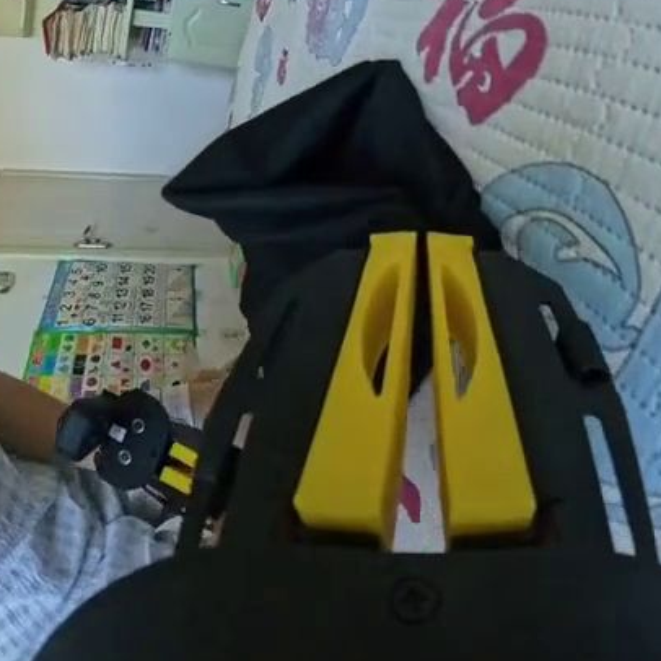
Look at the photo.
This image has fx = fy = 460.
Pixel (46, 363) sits one hundred fifty-eight centimetres from the camera.
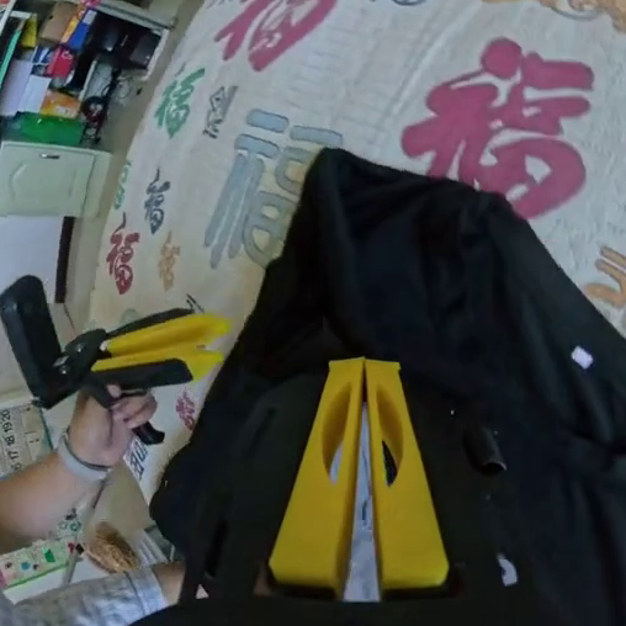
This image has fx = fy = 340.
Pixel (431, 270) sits twenty centimetres from the camera.
